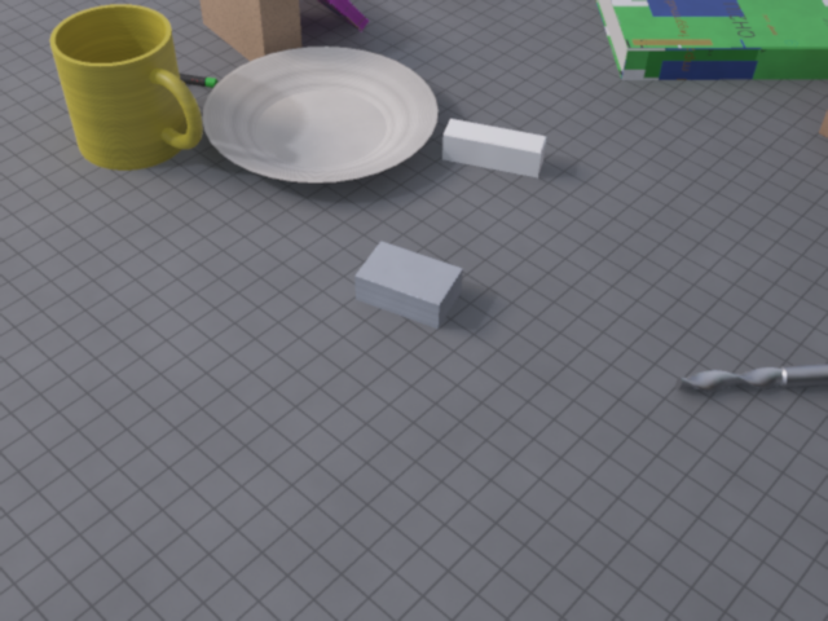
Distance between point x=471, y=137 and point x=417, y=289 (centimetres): 15.0
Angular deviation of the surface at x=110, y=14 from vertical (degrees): 1
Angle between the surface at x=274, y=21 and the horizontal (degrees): 90
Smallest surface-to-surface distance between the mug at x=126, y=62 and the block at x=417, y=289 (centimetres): 14.7
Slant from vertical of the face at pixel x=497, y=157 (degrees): 0
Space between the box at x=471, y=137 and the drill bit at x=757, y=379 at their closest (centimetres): 19.3
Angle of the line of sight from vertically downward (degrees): 44
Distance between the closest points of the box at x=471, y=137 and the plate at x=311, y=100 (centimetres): 0.9
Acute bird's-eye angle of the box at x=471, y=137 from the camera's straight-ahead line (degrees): 75
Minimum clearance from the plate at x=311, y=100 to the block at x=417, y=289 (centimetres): 6.4
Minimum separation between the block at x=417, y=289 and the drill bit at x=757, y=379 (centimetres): 13.7
